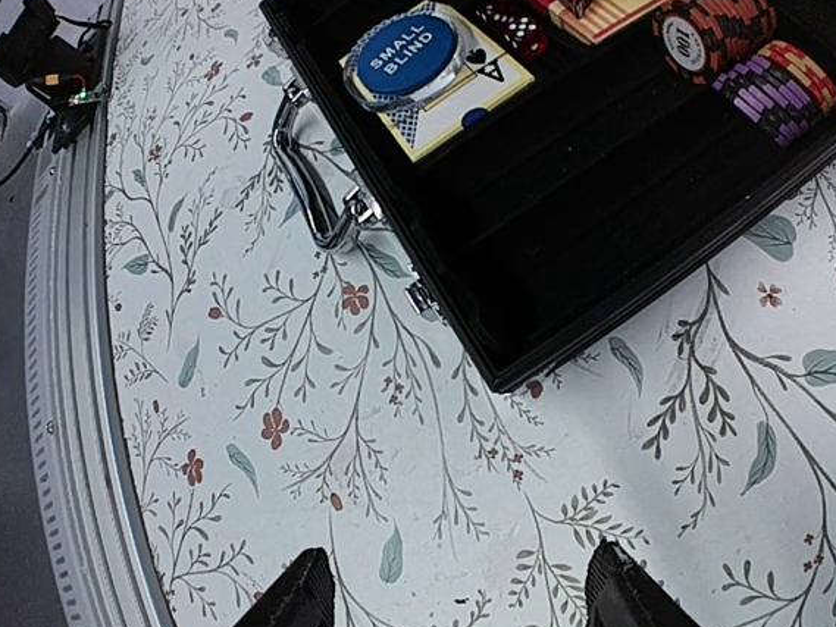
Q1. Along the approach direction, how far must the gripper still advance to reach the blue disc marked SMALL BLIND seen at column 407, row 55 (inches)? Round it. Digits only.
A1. 7

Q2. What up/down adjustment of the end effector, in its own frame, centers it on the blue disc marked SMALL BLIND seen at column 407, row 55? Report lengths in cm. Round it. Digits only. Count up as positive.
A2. 11

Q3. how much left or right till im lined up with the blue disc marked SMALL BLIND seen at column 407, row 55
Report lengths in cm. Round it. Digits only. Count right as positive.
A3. -2

